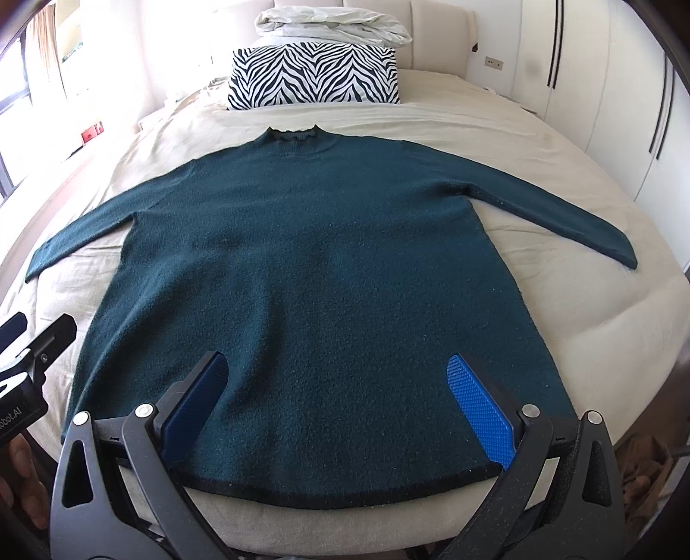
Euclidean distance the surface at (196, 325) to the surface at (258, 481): 15.0 cm
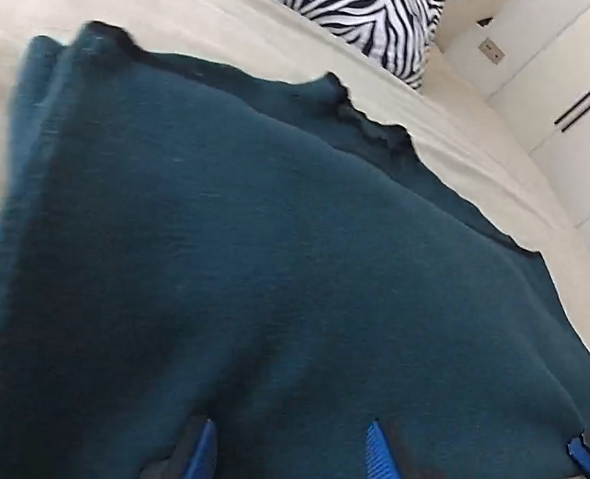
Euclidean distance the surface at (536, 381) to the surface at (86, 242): 27.1 cm
